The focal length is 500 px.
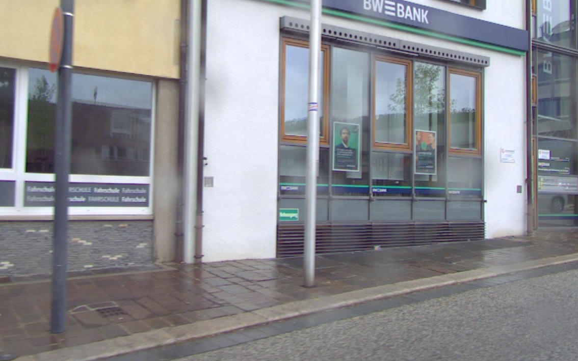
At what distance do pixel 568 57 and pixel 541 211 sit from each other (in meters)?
4.40

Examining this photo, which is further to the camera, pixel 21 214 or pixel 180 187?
pixel 180 187

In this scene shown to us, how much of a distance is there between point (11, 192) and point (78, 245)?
3.94 feet

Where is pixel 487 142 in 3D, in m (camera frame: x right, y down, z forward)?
(4.28, -0.82, 11.69)

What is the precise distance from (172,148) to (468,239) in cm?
638

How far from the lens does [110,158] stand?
1040cm

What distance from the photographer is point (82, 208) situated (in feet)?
23.5

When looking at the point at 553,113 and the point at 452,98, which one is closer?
the point at 452,98

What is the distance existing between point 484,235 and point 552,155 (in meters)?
4.48

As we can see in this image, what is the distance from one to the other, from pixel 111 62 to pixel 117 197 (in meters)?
1.97

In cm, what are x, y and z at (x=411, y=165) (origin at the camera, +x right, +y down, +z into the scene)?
(241, -30, 1054)

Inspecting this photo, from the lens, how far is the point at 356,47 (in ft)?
31.6

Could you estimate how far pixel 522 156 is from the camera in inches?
484

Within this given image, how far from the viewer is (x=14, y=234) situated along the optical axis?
656 centimetres

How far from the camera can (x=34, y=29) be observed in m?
6.54

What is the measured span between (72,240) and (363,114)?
5738 mm

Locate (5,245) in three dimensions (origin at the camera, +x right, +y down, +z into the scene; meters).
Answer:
(-3.90, 0.86, 6.50)

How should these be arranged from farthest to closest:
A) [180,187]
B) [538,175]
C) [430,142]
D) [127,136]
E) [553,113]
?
[553,113] > [538,175] > [430,142] > [127,136] > [180,187]

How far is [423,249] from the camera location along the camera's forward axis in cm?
933

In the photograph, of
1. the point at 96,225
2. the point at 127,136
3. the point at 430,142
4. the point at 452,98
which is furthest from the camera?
the point at 452,98

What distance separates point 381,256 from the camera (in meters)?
8.56

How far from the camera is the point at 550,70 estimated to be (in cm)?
1453
